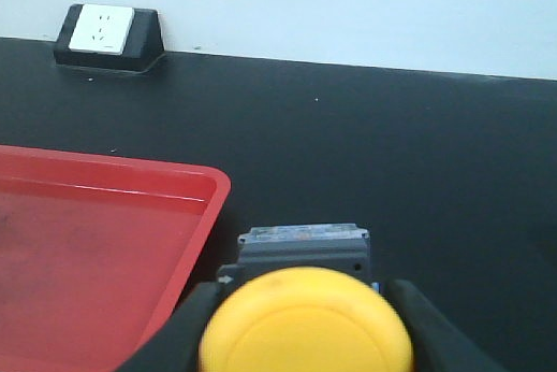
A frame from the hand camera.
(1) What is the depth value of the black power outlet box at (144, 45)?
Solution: around 83.1 cm
